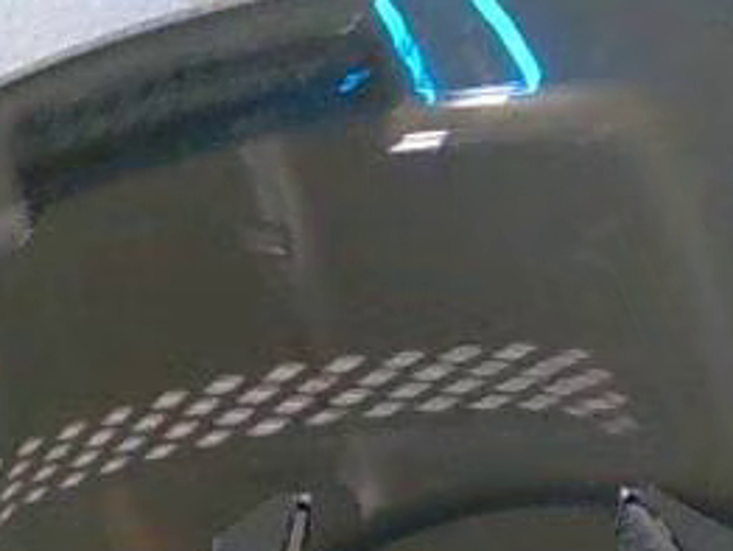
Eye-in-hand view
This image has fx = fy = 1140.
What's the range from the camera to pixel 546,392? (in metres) From the lens, pixel 546,392 is about 0.418 m away.
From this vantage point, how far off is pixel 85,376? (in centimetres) Pixel 85,376 sits 45.7 cm from the camera.
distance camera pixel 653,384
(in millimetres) Pixel 653,384 has a depth from the camera of 410 mm.
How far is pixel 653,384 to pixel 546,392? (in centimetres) Pixel 546,392 lies at a distance from pixel 653,384 of about 3.8 cm.
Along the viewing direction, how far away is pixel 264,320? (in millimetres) Pixel 264,320 is at a depth of 441 mm.
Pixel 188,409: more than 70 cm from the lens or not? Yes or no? no
